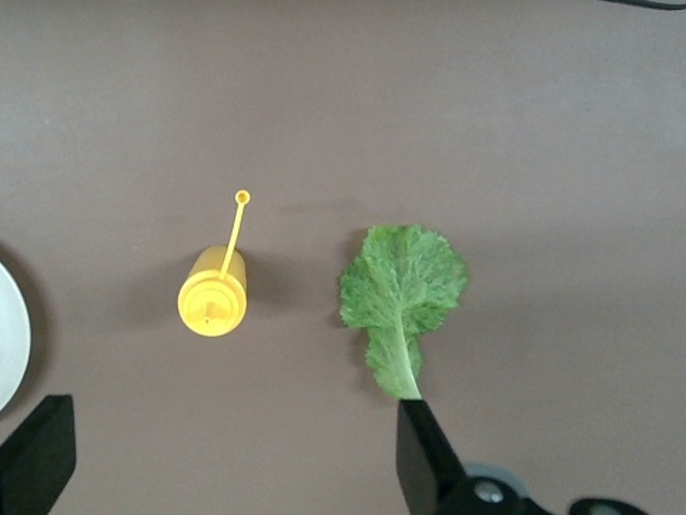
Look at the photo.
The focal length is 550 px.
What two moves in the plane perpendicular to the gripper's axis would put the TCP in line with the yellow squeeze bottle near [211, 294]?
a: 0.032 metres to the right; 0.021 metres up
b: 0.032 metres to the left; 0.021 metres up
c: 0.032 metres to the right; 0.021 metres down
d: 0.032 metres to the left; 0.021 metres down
d
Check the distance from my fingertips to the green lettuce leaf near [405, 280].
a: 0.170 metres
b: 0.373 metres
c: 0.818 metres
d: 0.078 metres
b
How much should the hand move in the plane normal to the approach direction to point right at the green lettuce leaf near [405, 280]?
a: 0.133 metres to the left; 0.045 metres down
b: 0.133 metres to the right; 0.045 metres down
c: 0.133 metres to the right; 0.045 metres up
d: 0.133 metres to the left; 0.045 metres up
b
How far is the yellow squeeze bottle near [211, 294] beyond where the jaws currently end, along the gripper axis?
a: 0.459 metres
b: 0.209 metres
b
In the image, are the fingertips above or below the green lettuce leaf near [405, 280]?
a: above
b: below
b
